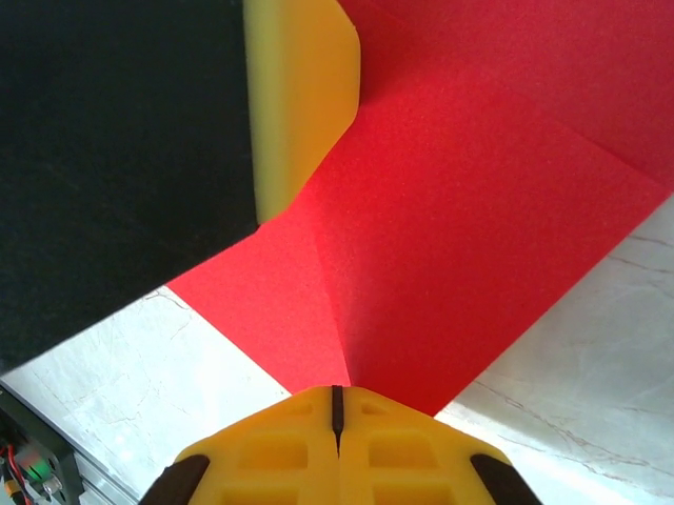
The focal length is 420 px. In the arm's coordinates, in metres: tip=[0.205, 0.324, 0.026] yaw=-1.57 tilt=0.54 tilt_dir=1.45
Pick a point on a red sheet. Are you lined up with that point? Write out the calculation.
Red sheet: at (501, 157)
Spot straight below the gripper: (367, 373)
Error right in the picture ≈ 0.024 m
Error up in the picture ≈ 0.056 m
Picture right, in the arm's axes = (cos(yaw), sin(yaw)) = (cos(-1.57), sin(-1.57)) = (0.001, -1.000)
Picture up, in the arm's axes = (-sin(yaw), cos(yaw)) = (1.000, 0.001)
Move = error right × picture right + error up × picture up = 0.024 × (0.001, -1.000) + 0.056 × (1.000, 0.001) = (0.056, -0.024) m
New position = tip + move = (0.205, 0.324) + (0.056, -0.024) = (0.261, 0.300) m
Length of the move = √(0.056² + (-0.024)²) = 0.061 m
Lined up (within 0.02 m)? 0.061 ≥ 0.02, so no
